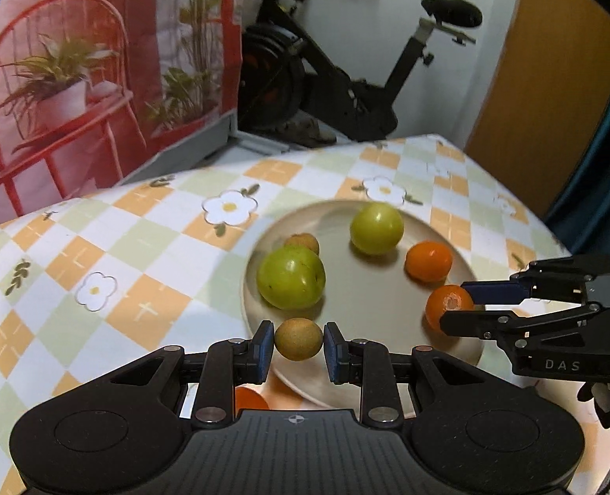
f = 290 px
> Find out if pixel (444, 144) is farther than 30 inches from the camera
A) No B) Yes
A
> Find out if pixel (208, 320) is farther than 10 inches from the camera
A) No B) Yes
A
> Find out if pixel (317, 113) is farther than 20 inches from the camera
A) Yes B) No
A
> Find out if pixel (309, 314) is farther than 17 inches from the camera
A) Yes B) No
B
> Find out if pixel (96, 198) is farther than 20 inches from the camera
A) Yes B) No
B
